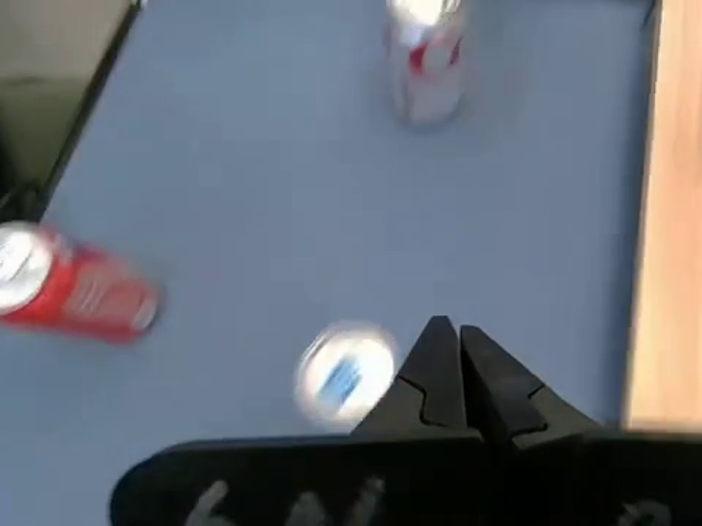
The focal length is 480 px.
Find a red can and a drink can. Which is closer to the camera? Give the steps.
Red can: at (37, 279), depth ≈ 28.5 cm
Drink can: at (414, 50), depth ≈ 35.2 cm
Depths: 28.5 < 35.2
Answer: red can
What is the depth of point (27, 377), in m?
0.382
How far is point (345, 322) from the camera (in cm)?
39.3
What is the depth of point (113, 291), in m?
0.333
